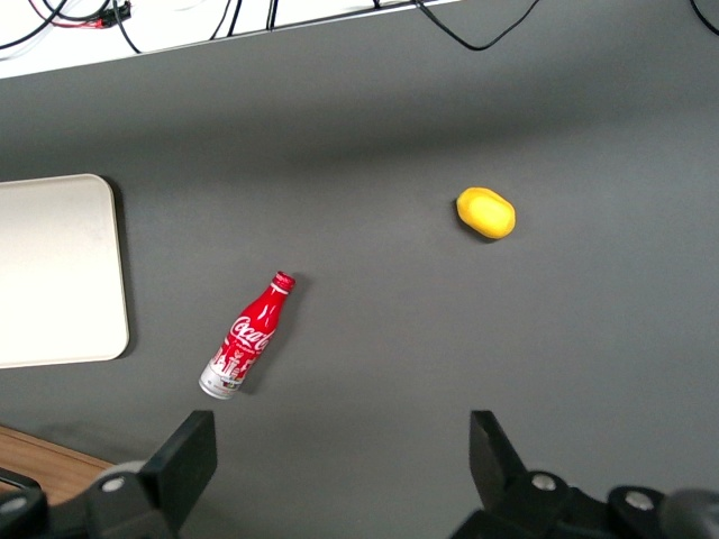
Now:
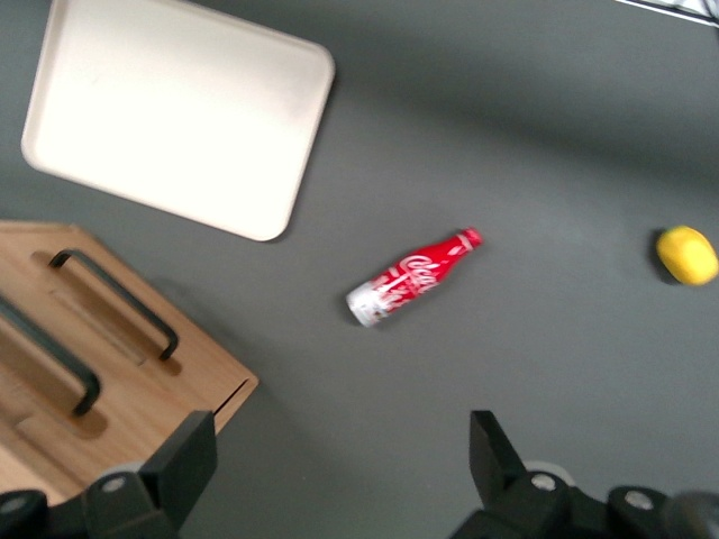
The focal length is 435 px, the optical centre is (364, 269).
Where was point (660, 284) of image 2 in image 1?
[479, 247]
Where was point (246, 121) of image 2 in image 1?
[60, 260]
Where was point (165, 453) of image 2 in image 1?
on the gripper
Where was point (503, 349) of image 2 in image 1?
[367, 366]
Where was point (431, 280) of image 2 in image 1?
[259, 334]
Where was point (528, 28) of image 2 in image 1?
[260, 78]
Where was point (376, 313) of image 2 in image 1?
[226, 384]
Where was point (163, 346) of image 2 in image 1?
hidden
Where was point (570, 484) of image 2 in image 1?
on the gripper
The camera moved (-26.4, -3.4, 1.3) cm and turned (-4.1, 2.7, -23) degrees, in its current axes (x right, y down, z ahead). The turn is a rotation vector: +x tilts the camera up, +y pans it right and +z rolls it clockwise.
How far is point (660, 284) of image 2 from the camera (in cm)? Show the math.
Match in image 1: (479, 247)
Lens distortion: small
Without the rotation = (479, 247) rotated by (4.1, -2.7, 23) degrees = (464, 259)
Parallax in x = 464 - 660 = -196 px
Pixels from centre = 464 - 364 = 100 px
Depth = (focal length × move right - pixels from centre × move ahead) / parallax = (435 × (-26.4) - 100 × 1.3) / (-196) = (-11484 - 130) / (-196) = -11614 / (-196) = 59.3 cm
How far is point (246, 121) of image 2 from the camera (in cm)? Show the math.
Match in image 1: (60, 260)
Lens distortion: small
Without the rotation = (60, 260) rotated by (4.1, -2.7, 23) degrees = (60, 100)
Parallax in x = 60 - 246 = -186 px
Pixels from centre = 60 - 364 = -304 px
Depth = (focal length × move right - pixels from centre × move ahead) / parallax = (435 × (-26.4) - (-304) × 1.3) / (-186) = (-11484 - (-395.2)) / (-186) = -11088.8 / (-186) = 59.6 cm
